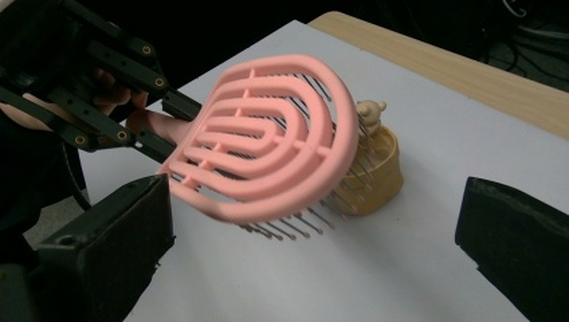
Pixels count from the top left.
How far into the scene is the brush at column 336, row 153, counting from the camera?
9.3 cm.

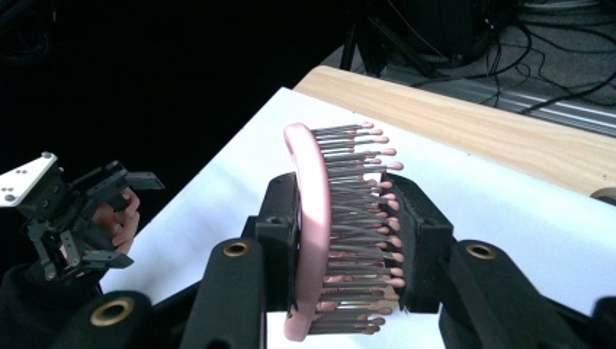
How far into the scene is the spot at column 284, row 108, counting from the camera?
61.8 cm.

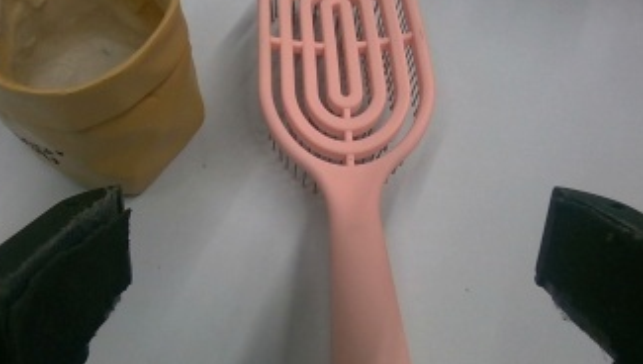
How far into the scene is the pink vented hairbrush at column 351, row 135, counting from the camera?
17.6 cm.

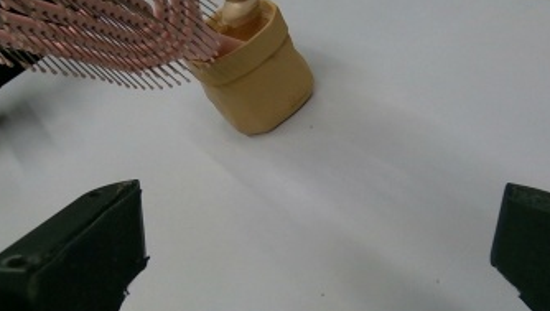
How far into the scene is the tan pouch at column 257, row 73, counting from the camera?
24.9 cm.

